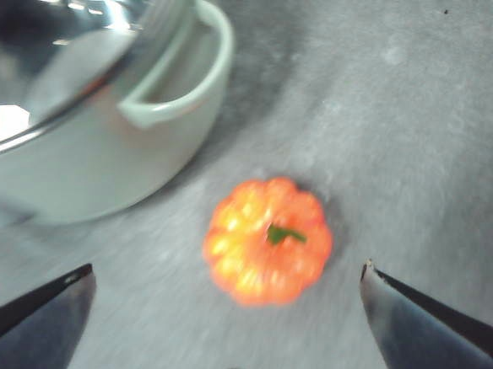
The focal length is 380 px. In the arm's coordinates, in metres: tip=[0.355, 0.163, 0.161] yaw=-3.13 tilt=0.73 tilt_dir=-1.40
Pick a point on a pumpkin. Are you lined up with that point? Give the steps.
Pumpkin: pixel (267, 240)
Where the gripper would land, going straight down: (252, 301)
Gap right in the image ≈ 0.011 m
Gap up in the image ≈ 0.035 m
Image right, in the arm's axes = (cos(yaw), sin(yaw)) = (cos(-3.13), sin(-3.13)) = (-1.000, -0.012)
Image up, in the arm's axes = (-sin(yaw), cos(yaw)) = (0.012, -1.000)
Move = gap right × image right + gap up × image up = 0.011 × (-1.000, -0.012) + 0.035 × (0.012, -1.000) = (-0.011, -0.035) m
Goal = tip + move = (0.355, 0.163) + (-0.011, -0.035) = (0.344, 0.128) m
Distance to move = √((-0.011)² + (-0.035)²) = 0.037 m
Lined up (within 0.02 m)? 0.037 ≥ 0.02, so no
